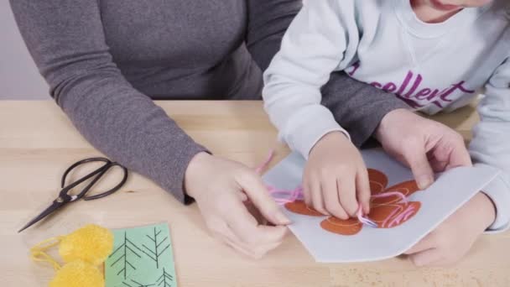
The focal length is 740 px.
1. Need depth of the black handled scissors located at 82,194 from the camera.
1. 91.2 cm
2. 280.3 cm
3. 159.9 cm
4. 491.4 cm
1. 91.2 cm
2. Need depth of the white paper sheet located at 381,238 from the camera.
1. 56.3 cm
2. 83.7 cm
2. 83.7 cm
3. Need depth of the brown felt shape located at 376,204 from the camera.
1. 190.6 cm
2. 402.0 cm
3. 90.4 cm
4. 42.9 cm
3. 90.4 cm
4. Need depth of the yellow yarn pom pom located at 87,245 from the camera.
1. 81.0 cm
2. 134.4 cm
1. 81.0 cm
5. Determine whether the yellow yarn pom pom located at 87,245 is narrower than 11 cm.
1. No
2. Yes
2. Yes
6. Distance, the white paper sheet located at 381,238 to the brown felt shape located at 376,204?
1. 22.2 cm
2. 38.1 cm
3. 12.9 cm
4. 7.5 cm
4. 7.5 cm
